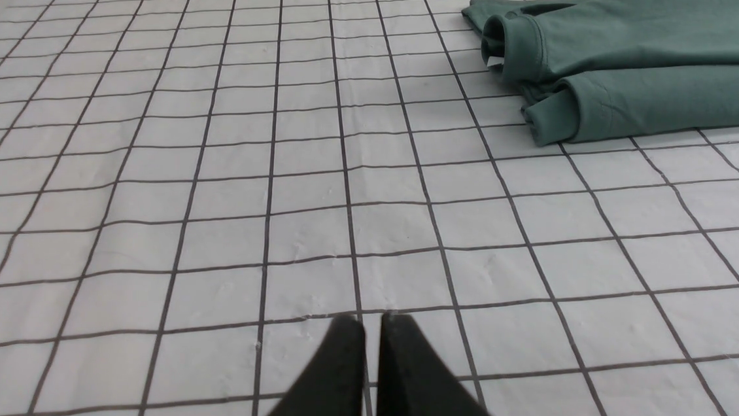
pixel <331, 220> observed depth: 34 cm
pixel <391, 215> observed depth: 34 cm
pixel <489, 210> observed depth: 35 cm
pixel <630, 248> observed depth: 32 cm
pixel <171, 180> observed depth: 38 cm
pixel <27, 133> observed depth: 43 cm
